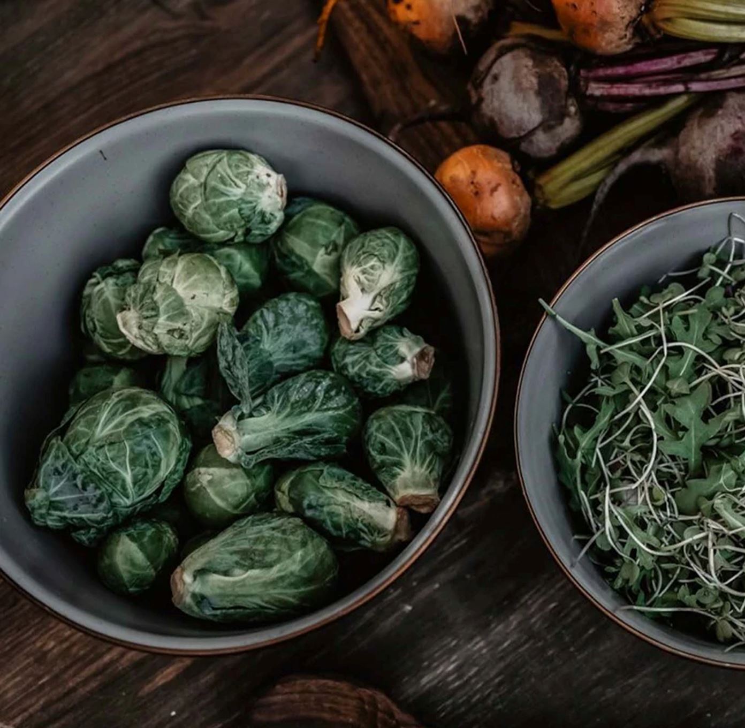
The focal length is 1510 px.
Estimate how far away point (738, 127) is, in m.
0.562
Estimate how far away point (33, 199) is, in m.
0.539
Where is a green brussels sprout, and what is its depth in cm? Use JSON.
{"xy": [108, 463], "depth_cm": 52.0}
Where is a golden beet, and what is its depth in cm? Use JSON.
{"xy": [488, 196], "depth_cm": 58.3}
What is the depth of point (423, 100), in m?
0.610
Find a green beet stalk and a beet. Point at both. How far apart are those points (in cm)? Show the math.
Green beet stalk: pixel (602, 155), depth ≈ 59.1 cm
Beet: pixel (524, 98), depth ≈ 58.4 cm
Difference across the image ≈ 3.7 cm
Depth difference = 59.1 − 58.4 = 0.7 cm
Distance = √(difference across the image² + depth difference²) = √(3.7² + 0.7²) = 3.8 cm
